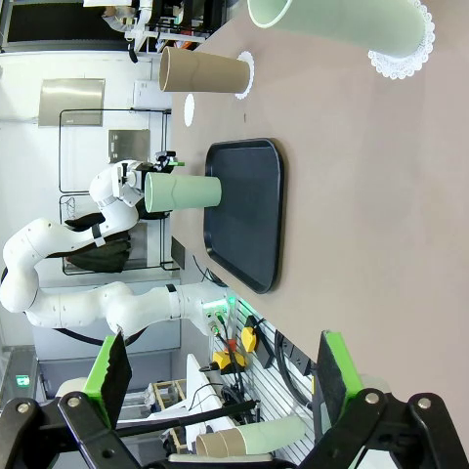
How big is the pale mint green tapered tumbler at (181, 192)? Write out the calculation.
Real size: about 16.5 cm
Opposite edges: (145, 192), (221, 192)
Apparent size = 221 - 145 = 76 px
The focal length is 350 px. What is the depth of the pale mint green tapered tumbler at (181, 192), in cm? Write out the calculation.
Depth = focal length * real size / apparent size = 350 * 16.5 / 76 = 76.0 cm
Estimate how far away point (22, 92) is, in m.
3.644
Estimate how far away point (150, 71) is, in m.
4.104
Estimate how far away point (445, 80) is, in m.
0.248
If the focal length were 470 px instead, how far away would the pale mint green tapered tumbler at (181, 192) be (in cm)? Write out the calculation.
Depth = focal length * real size / apparent size = 470 * 16.5 / 76 = 102.0 cm
